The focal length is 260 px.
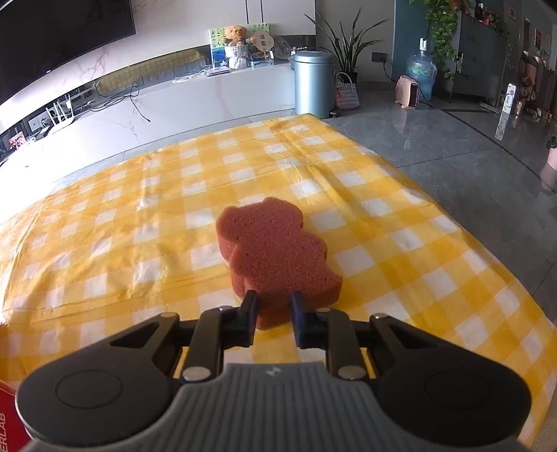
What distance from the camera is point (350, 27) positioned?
155.1 cm

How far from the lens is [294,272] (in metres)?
0.158

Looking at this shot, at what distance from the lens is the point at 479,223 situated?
0.825m

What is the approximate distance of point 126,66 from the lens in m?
1.236

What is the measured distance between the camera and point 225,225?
0.189 m

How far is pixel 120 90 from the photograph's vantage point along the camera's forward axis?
1.339 metres

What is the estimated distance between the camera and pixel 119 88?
1323mm

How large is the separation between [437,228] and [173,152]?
0.397 meters

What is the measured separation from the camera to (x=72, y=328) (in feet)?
0.598

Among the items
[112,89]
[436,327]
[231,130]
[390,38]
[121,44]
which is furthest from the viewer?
[390,38]

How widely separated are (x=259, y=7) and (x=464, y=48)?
1.859m

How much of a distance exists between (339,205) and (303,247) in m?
0.123

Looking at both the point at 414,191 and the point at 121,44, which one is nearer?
the point at 414,191

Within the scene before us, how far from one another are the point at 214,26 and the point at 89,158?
113.2cm

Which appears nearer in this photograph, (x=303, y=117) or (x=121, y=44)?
(x=303, y=117)

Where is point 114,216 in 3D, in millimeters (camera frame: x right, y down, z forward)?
(-208, -14, 291)

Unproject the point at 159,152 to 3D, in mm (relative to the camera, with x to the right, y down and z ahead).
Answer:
(-201, -126, 406)

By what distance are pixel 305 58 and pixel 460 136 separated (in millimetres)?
1112

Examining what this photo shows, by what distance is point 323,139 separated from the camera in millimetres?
395

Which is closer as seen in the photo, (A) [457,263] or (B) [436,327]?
(B) [436,327]

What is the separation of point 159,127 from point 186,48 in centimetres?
55.9

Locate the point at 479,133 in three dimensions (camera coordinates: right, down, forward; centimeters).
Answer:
(148.8, -69.9, 145.7)

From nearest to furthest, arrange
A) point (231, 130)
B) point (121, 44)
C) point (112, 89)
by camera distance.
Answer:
point (231, 130), point (121, 44), point (112, 89)
